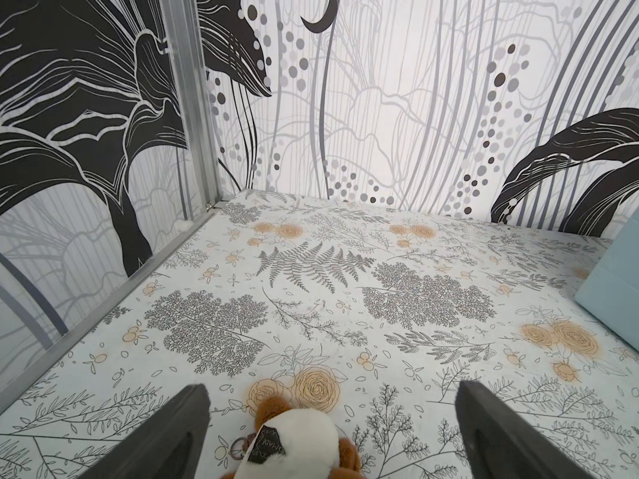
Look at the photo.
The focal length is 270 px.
- camera range to point 370,82: 412 mm.
- lens-to-point 604,267 distance: 284 mm.
- range to point 530,48: 359 mm.
- sensor-to-point 407,443 distance: 195 mm.
